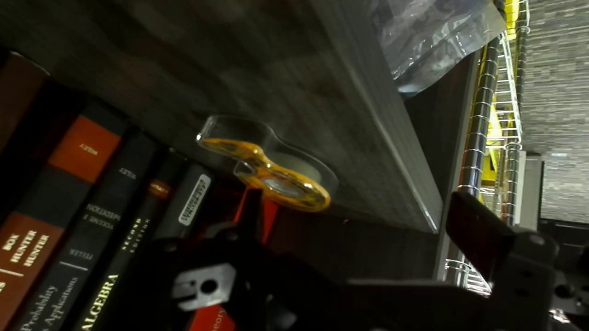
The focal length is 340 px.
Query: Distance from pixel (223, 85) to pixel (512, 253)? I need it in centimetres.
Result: 12.8 centimetres.
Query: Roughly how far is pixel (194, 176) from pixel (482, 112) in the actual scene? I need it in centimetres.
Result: 39.2 centimetres.
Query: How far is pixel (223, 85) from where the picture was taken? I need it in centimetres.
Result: 15.5 centimetres.
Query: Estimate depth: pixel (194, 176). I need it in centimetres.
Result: 27.9 centimetres.
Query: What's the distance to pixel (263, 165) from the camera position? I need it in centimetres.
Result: 18.9 centimetres.
